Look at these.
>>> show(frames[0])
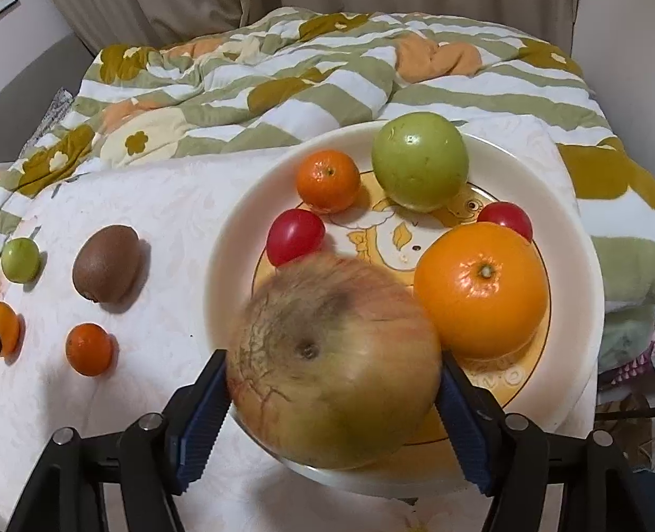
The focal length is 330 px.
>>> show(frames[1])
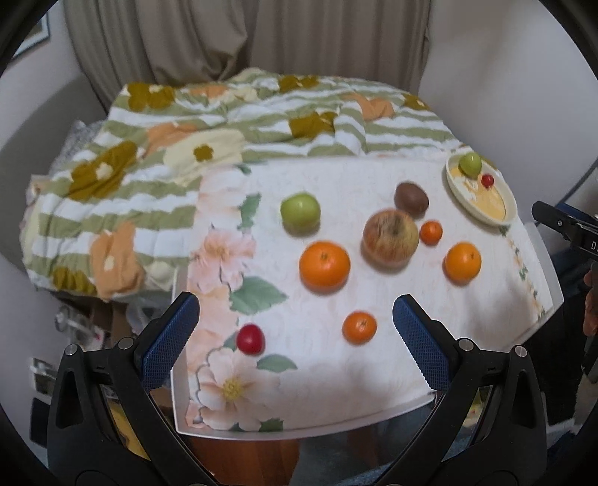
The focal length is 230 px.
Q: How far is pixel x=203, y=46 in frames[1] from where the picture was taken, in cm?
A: About 87.3 centimeters
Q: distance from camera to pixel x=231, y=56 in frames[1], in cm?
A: About 94.3 centimeters
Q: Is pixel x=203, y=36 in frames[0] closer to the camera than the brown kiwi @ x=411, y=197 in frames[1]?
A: No
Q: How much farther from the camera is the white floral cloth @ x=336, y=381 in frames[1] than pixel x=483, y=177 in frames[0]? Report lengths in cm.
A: 3.1 centimeters
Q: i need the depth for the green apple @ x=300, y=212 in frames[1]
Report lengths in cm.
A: About 28.7 centimeters
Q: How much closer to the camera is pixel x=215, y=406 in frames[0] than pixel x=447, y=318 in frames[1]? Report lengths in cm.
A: 15.5 centimeters
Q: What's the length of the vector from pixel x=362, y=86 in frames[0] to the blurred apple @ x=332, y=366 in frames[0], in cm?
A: About 58.6 centimeters
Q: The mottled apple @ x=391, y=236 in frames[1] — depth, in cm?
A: About 25.4 centimeters
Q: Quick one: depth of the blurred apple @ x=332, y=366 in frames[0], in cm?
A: About 8.4 centimeters
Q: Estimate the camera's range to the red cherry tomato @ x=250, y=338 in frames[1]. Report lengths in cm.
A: About 21.7 centimeters
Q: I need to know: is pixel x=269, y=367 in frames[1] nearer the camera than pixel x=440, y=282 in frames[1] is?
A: Yes
